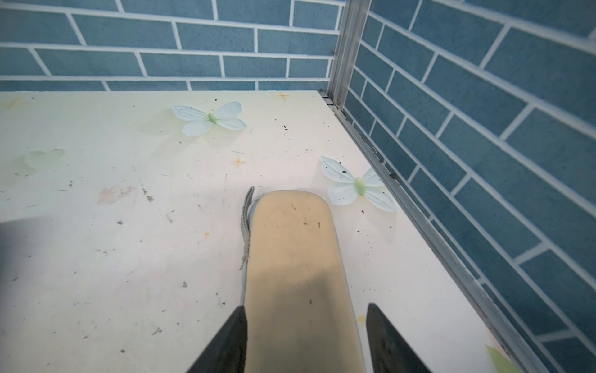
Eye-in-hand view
Prompt: What's the length of the vector from pixel column 250, row 292 to pixel column 376, row 226? (Unit: centimeters) Round it.
Response: about 16 cm

Prompt: What's the length of the vector from pixel column 465, row 107 to pixel column 488, row 320? (Unit: centimeters) Round it.
Response: about 22 cm

Prompt: What's the length of the vector from pixel column 442, row 41 to pixel column 125, row 80? (Unit: centimeters) Round it.
Response: about 48 cm

Prompt: distance from camera to pixel column 105, row 56? (Unit: centimeters) Round it.
Response: about 32 cm

Prompt: Tell me: pixel column 488, row 320 or pixel column 442, row 41, which is nearer the camera?
Response: pixel column 488, row 320

Prompt: Find the distance between pixel column 376, row 226 and the camera. (Unit: centimeters) Round it.
Response: about 24 cm

Prompt: depth of pixel column 250, row 292
(Unit: centimeters) Round it.
Response: about 15 cm

